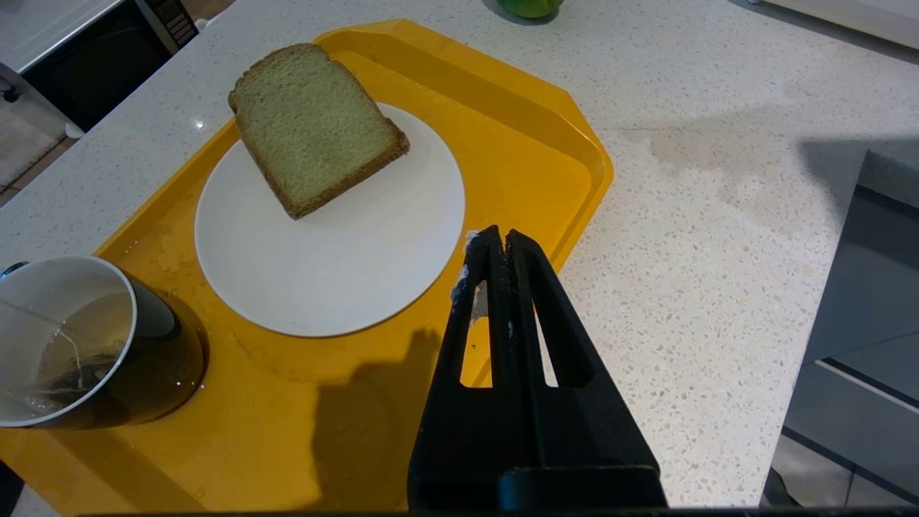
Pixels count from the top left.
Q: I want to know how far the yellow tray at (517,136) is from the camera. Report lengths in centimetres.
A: Approx. 39.7 centimetres.
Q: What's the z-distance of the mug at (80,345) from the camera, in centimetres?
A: Approx. 26.7 centimetres.
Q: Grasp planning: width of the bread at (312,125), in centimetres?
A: Approx. 10.1 centimetres.
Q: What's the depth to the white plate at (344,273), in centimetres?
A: Approx. 34.2 centimetres.
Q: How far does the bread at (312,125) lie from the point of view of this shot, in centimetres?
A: Approx. 35.9 centimetres.
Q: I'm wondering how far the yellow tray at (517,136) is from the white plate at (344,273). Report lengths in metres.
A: Approx. 0.183 metres.
